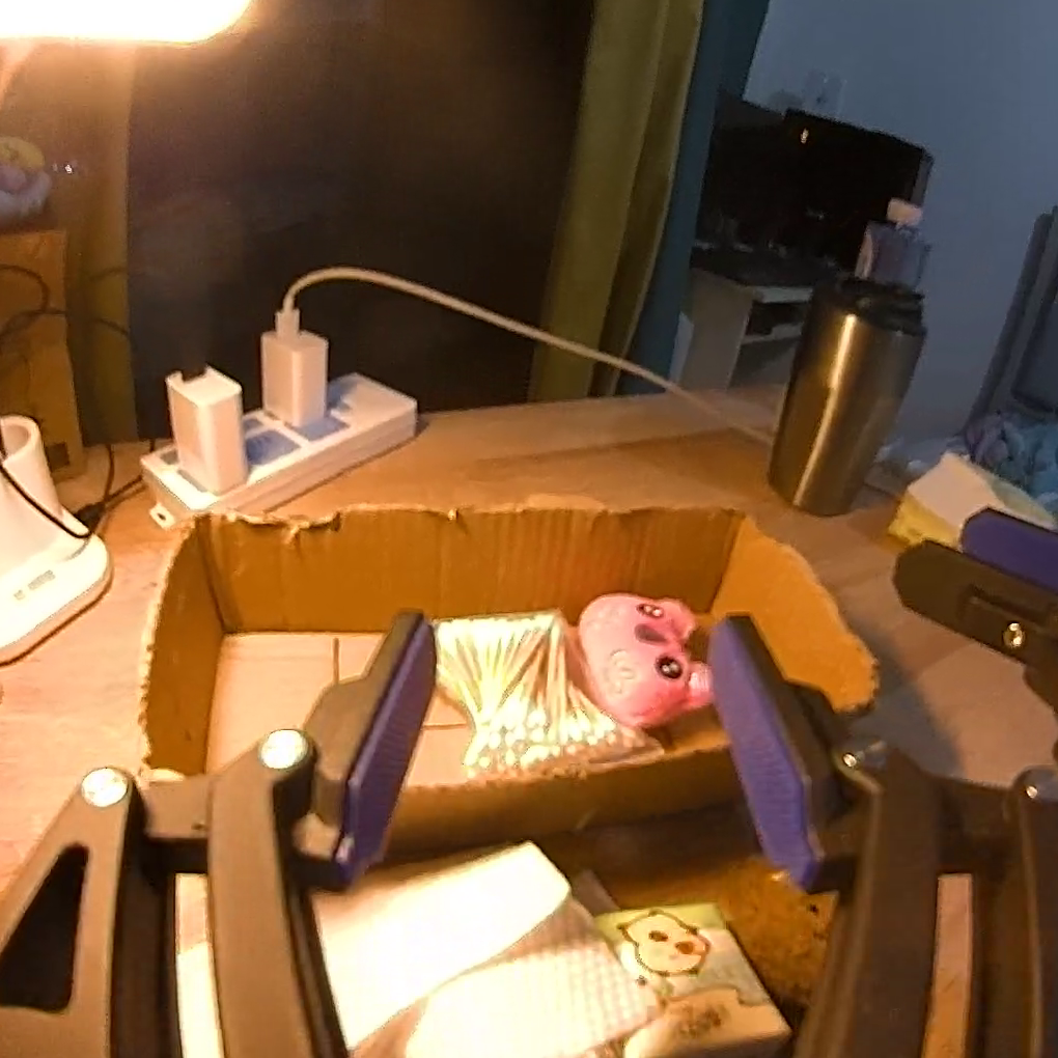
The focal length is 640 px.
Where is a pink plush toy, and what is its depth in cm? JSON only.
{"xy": [643, 658], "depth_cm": 25.3}
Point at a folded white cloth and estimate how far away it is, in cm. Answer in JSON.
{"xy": [511, 995], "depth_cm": 12.1}
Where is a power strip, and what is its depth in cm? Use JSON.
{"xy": [283, 450], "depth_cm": 35.4}
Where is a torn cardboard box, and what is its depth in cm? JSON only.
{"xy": [470, 544], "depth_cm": 27.1}
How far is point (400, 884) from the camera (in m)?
0.163
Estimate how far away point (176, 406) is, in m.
0.292
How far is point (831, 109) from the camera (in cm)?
162.0
